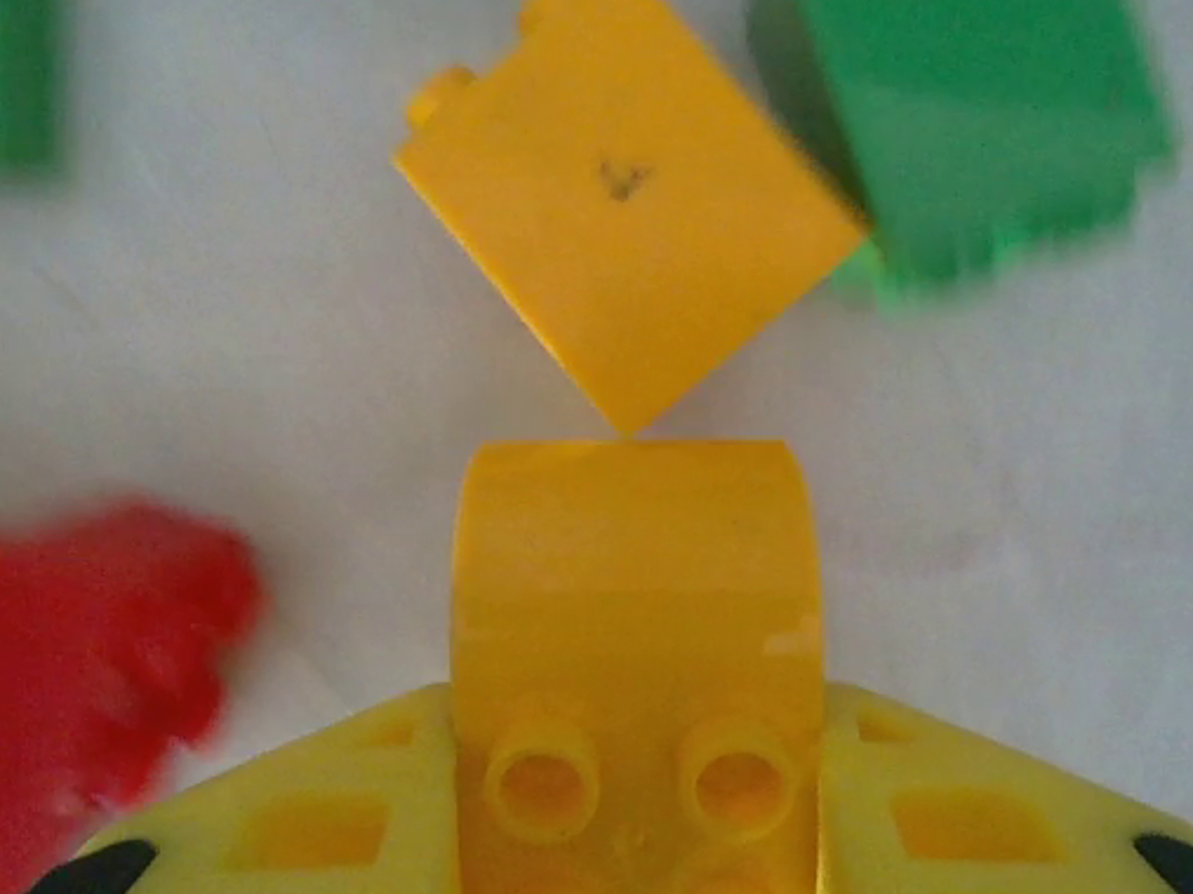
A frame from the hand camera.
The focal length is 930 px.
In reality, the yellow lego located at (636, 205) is four centimetres wide.
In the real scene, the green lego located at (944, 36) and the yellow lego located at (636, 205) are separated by four centimetres, point to point.
